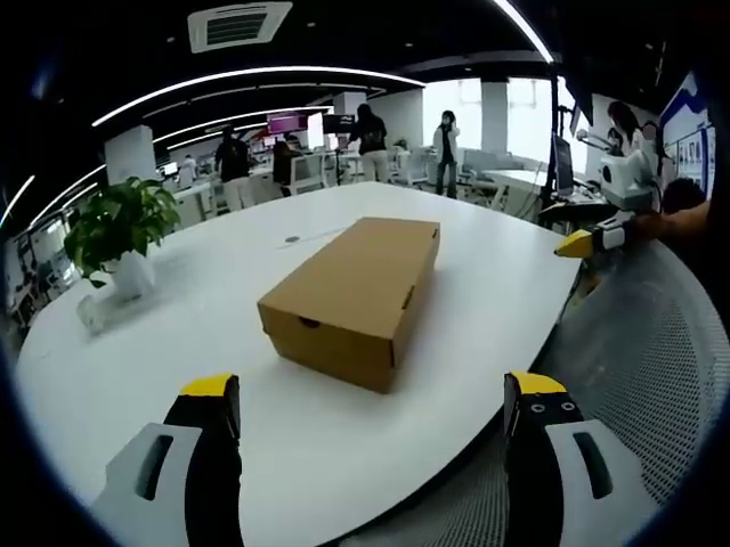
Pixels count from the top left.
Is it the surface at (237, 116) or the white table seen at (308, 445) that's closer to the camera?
The white table seen at (308, 445).
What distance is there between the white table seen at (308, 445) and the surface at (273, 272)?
14.4in.
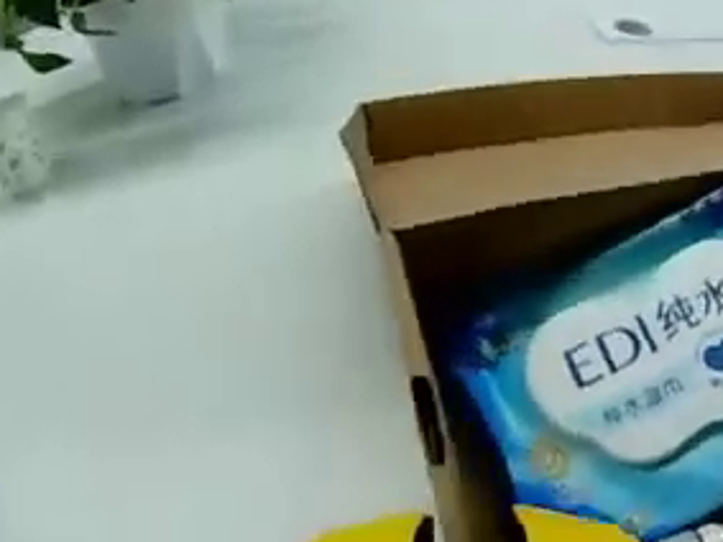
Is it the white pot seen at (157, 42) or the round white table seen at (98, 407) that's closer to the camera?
The round white table.
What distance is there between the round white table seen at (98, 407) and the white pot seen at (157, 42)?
13.2in.
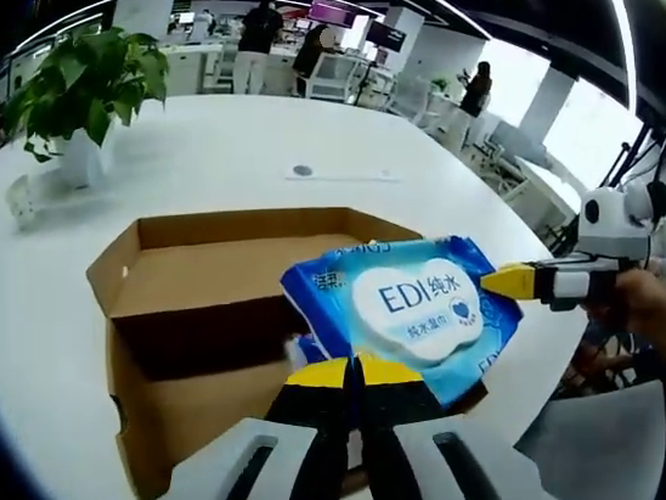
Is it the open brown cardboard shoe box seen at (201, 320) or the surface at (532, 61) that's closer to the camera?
The open brown cardboard shoe box seen at (201, 320).
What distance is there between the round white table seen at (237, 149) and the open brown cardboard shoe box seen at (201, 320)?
17.6in.
